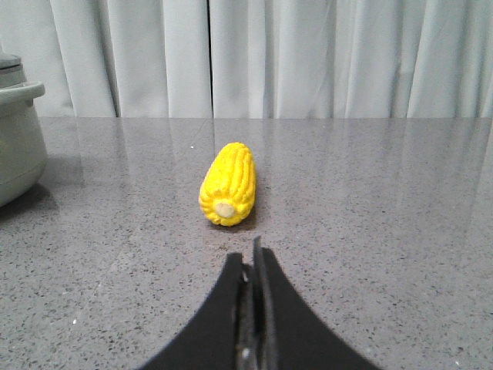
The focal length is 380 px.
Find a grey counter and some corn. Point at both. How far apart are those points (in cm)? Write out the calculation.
Grey counter: at (370, 231), depth ≈ 34.4 cm
Corn: at (226, 185), depth ≈ 33.6 cm
Difference in the image plane ≈ 13.7 cm
Depth difference = 34.4 - 33.6 = 0.8 cm
Total distance = √(difference in the image plane² + depth difference²) = √(13.7² + 0.8²) = 13.7 cm
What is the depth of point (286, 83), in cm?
74.6
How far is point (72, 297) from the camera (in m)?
0.264
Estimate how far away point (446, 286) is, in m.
0.271
